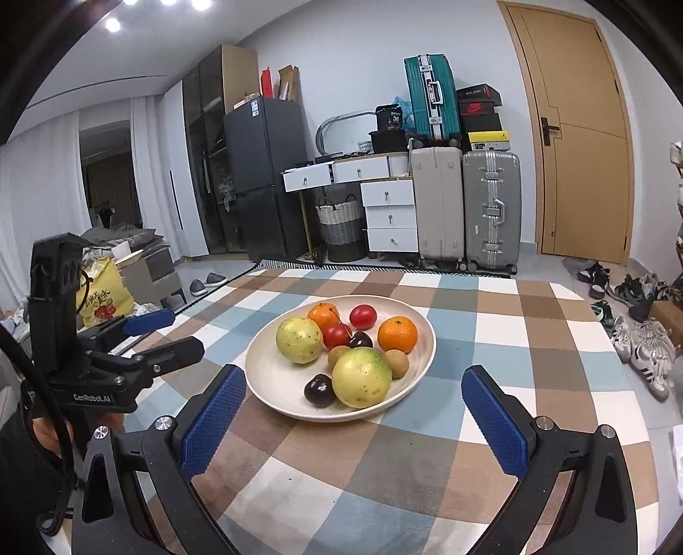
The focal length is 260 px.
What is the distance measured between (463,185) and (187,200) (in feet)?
12.888

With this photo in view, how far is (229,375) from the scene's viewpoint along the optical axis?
9.4cm

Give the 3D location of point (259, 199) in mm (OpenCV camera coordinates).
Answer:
(-1097, -1107, 2748)

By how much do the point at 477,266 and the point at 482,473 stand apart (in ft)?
6.638

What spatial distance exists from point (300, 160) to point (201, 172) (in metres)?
1.703

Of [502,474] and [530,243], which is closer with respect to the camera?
[502,474]

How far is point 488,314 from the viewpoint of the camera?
360mm

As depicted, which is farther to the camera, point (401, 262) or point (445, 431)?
point (401, 262)

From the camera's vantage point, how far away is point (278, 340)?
0.289 meters

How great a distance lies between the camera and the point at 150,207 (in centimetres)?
310.3

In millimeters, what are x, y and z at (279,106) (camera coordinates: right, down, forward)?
(-845, -2138, 2321)

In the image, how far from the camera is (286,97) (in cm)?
241.8

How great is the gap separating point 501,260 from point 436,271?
1.800 feet

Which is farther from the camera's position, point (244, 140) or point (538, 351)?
point (244, 140)

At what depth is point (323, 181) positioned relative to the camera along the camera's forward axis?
221.7 centimetres

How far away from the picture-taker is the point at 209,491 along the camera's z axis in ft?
0.512

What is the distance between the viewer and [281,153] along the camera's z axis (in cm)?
253.6
